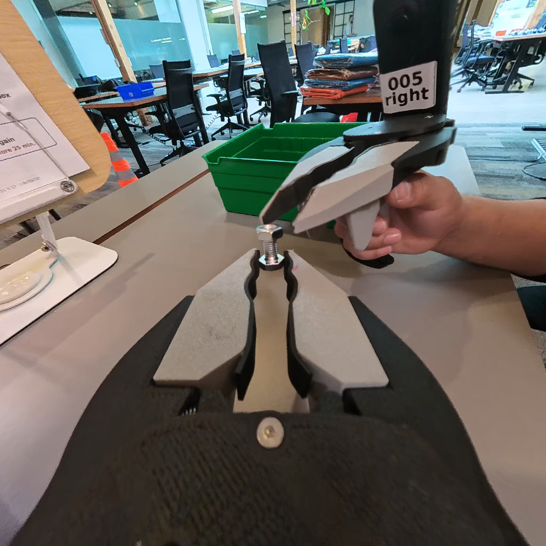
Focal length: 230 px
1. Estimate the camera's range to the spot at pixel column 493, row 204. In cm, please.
22.3
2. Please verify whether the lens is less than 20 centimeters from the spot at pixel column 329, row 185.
yes
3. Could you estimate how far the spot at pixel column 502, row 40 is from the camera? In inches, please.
144.5
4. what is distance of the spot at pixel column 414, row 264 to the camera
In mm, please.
292
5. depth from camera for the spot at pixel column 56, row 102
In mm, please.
254
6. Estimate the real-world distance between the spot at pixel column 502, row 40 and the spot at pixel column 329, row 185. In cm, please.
627.1
